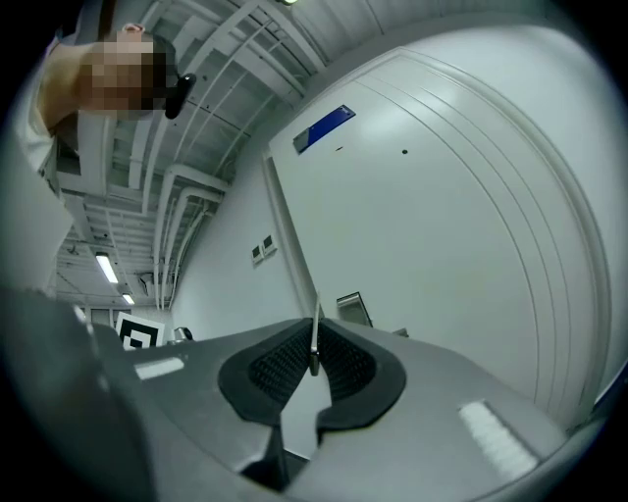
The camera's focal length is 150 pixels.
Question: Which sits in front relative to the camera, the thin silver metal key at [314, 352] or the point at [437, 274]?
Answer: the thin silver metal key at [314, 352]

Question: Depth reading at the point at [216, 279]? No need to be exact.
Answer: approximately 105 cm

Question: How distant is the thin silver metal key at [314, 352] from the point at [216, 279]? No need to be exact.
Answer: approximately 128 cm

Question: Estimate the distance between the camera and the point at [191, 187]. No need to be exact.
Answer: approximately 92 cm

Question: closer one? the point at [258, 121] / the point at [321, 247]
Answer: the point at [321, 247]

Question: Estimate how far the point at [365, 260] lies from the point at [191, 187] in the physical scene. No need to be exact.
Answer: approximately 134 cm

